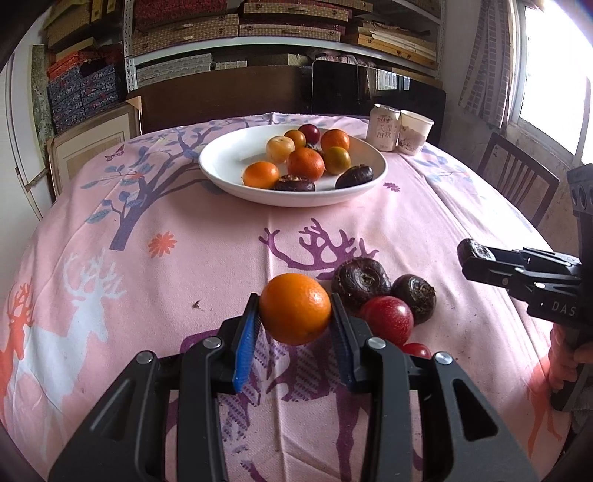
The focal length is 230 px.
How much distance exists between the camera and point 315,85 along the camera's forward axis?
91.8cm

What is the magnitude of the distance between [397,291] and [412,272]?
0.05m

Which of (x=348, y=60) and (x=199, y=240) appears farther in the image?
(x=348, y=60)

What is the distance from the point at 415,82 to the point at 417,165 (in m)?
1.16

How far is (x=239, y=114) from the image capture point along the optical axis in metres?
0.98

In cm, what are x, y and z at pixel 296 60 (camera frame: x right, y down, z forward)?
(1.9, -99.4, 93.9)

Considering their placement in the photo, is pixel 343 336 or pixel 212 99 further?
pixel 212 99

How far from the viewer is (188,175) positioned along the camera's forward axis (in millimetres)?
294

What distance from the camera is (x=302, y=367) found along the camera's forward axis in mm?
131

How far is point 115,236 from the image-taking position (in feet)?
0.66

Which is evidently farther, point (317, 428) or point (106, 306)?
point (106, 306)

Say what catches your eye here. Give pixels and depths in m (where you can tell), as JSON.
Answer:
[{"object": "orange tangerine", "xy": [295, 308], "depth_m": 0.097}, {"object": "white oval plate", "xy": [226, 156], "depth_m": 0.314}, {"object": "wooden chair", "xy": [519, 178]}, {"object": "red passion fruit", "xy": [387, 319], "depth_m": 0.122}]

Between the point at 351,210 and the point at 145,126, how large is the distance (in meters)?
1.13

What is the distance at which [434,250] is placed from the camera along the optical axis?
0.21 meters

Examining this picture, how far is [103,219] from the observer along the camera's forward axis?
8.69 inches

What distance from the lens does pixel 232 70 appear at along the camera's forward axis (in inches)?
32.88

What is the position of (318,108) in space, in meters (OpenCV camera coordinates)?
(0.128, -0.686, 1.005)

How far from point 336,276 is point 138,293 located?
0.16 metres
